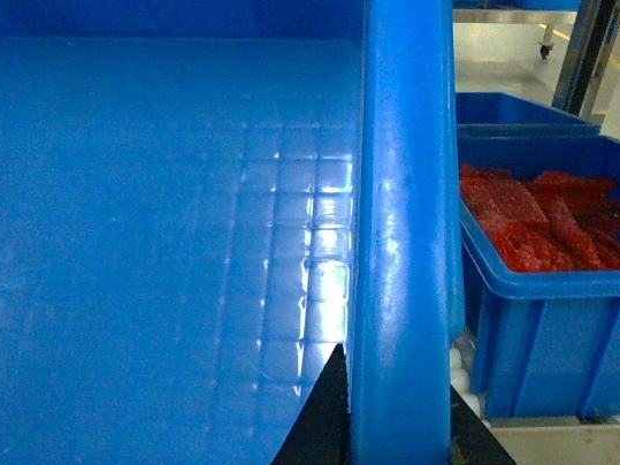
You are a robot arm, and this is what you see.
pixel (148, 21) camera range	30.1 cm
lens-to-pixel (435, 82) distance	9.3 cm
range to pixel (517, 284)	35.2 cm
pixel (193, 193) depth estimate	26.0 cm
